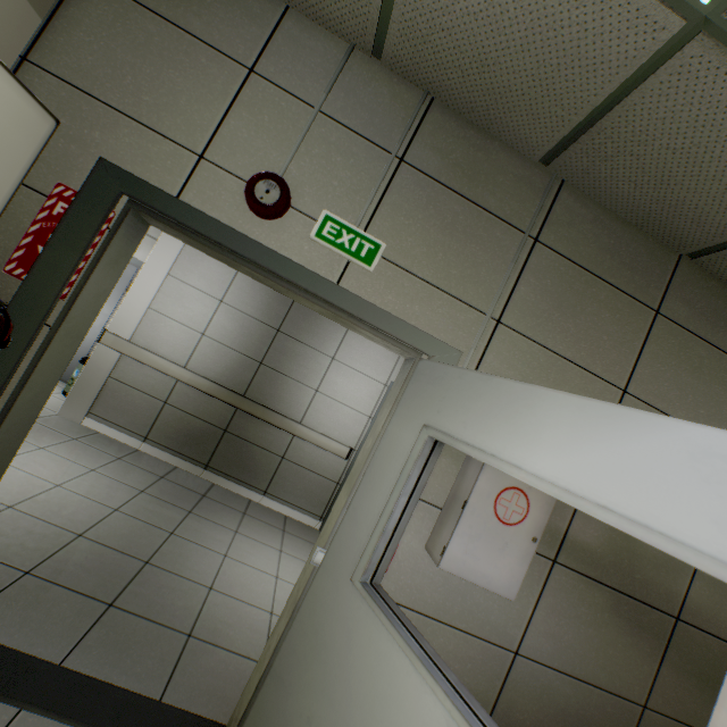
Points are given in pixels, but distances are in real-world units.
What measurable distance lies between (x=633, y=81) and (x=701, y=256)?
114 cm

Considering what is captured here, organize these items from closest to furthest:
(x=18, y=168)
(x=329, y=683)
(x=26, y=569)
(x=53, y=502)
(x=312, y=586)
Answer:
(x=18, y=168) < (x=329, y=683) < (x=312, y=586) < (x=26, y=569) < (x=53, y=502)

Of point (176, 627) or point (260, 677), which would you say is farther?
point (176, 627)

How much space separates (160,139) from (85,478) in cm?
312

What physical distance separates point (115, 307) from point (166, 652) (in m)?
5.20

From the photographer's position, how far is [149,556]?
2744mm

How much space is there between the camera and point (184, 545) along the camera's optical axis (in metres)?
3.07

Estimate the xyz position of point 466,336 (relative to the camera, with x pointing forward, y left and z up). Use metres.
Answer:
(1.84, -0.52, 0.14)

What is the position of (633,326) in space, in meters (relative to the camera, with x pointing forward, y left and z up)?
(1.99, -1.48, 0.20)

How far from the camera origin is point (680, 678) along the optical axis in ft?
6.46

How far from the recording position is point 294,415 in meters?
4.83

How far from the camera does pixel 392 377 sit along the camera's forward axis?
505 cm

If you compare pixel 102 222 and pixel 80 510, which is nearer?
pixel 102 222

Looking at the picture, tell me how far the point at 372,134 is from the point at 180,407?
13.3ft

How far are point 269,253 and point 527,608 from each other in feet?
7.12

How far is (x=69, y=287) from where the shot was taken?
1.57m

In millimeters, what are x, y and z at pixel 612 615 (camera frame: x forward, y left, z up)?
(1918, -1316, -1328)

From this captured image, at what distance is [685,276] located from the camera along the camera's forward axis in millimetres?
2055

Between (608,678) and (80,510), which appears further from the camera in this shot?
(80,510)

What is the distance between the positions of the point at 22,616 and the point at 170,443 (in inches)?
111

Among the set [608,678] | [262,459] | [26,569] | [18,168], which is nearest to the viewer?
[18,168]

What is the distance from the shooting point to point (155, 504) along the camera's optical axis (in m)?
3.47

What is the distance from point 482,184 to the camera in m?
1.88
